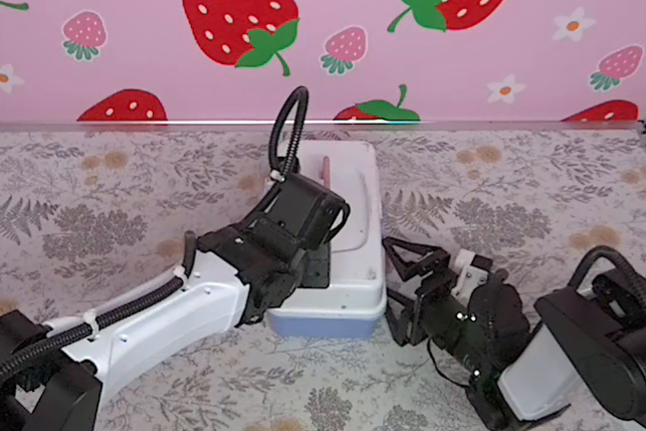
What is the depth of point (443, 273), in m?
0.91
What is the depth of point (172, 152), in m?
1.21
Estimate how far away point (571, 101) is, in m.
1.25
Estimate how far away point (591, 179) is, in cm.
117.7
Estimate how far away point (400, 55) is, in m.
1.18
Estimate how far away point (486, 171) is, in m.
1.19
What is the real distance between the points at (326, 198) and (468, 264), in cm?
34.3
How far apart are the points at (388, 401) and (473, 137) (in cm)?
50.6
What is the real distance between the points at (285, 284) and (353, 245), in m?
0.28
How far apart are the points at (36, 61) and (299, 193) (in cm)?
66.6
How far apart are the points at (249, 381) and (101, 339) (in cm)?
46.6
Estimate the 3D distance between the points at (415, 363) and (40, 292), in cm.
52.8
